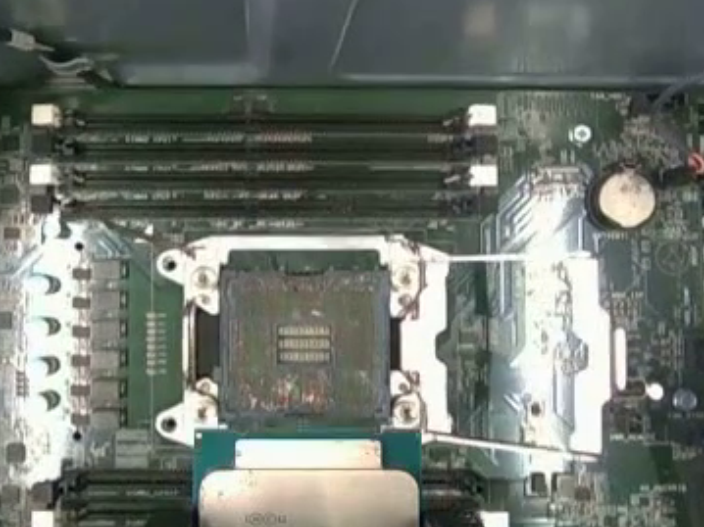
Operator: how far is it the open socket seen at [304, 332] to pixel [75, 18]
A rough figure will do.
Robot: 13 cm.
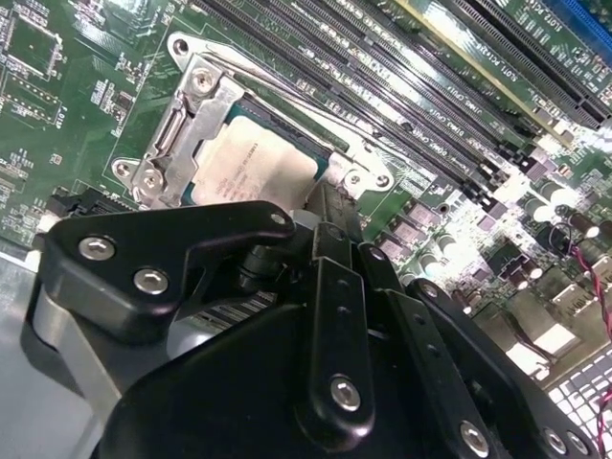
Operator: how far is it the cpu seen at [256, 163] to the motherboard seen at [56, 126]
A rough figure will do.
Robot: 8 cm.
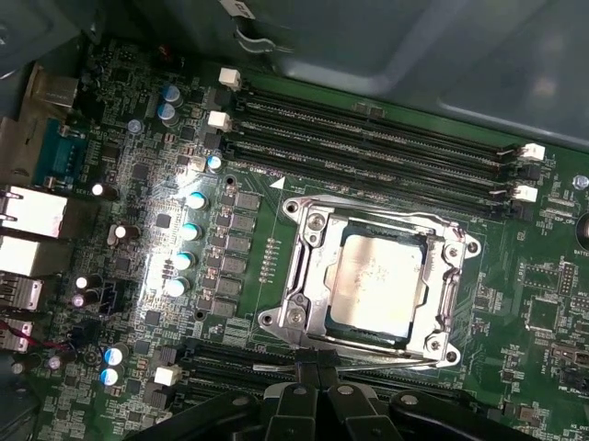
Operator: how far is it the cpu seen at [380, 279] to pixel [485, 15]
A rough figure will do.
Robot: 11 cm.
